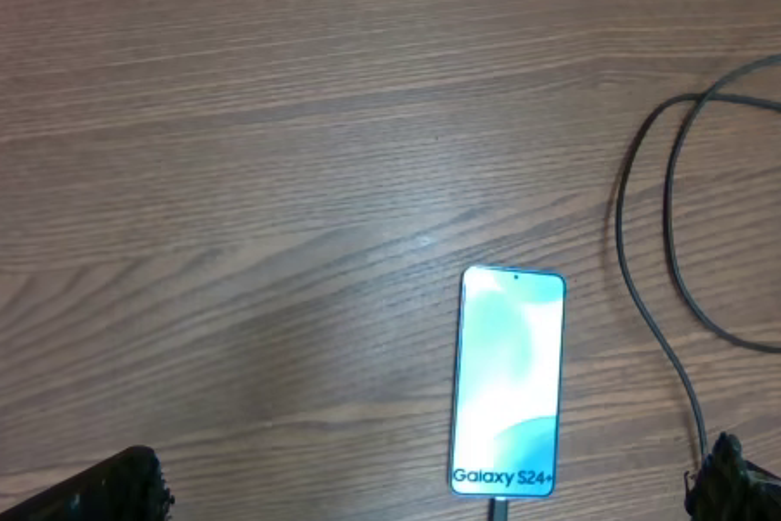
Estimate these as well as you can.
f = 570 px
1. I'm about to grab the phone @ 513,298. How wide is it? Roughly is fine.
8 cm
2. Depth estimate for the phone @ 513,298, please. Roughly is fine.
40 cm
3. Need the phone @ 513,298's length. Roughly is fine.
16 cm
